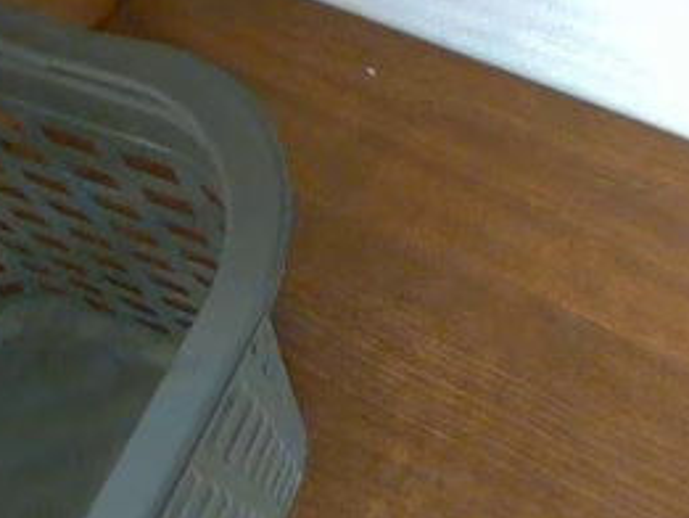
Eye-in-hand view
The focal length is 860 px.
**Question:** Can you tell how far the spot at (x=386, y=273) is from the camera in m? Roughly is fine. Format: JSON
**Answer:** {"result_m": 0.56}

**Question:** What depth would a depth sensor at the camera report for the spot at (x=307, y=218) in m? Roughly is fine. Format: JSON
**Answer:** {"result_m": 0.59}

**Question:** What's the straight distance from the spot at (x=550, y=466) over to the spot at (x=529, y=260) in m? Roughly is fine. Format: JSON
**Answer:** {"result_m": 0.14}

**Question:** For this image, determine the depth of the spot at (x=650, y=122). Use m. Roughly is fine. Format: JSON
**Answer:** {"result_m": 0.58}

